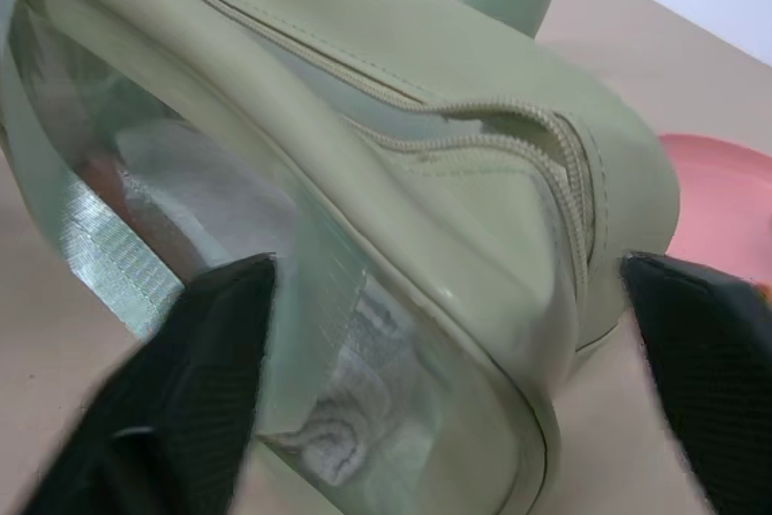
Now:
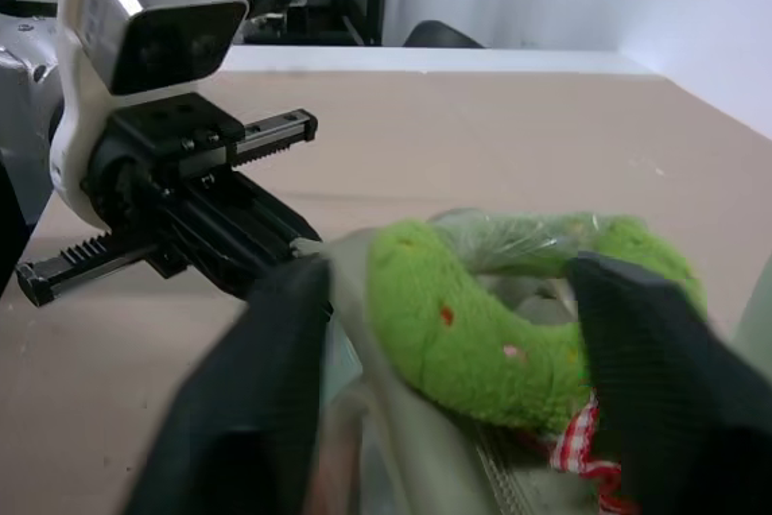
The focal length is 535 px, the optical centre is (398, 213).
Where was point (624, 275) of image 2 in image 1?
on the gripper
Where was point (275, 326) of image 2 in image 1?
on the gripper
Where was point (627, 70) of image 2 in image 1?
out of view
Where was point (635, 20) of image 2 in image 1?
out of view
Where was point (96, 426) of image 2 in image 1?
out of view
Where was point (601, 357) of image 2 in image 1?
on the gripper
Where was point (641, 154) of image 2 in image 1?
out of view
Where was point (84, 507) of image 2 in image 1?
out of view
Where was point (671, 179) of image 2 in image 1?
out of view
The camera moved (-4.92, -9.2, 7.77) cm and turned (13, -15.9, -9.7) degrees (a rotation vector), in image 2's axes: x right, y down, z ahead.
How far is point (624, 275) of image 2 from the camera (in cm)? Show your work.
In image 1: it moves with the camera, so can't triangulate
Depth ~ 8.7 cm
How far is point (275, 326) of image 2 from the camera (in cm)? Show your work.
In image 1: it moves with the camera, so can't triangulate
Depth ~ 7.6 cm
